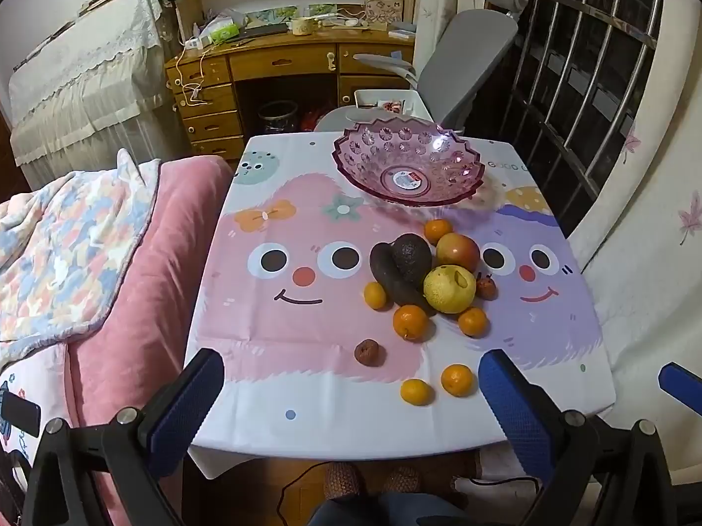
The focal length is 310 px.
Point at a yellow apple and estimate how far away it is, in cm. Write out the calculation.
Pixel: (449, 286)
Endpoints: (449, 264), (449, 313)
Span in the image = 313 - 264 = 49 px
Physical span ≈ 6.4 cm
Distance = focal length * physical span / span in the image = 310 * 6.4 / 49 = 40.5 cm
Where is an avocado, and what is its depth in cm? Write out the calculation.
Pixel: (411, 250)
Endpoints: (399, 269), (430, 251)
Span in the image = sqrt((430 - 399)^2 + (269 - 251)^2) = 36 px
Physical span ≈ 5.2 cm
Distance = focal length * physical span / span in the image = 310 * 5.2 / 36 = 44.8 cm
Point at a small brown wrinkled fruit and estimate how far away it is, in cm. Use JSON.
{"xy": [367, 350], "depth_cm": 36.6}
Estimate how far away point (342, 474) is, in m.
0.785
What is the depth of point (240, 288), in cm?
44.4
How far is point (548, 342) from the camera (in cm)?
38.5
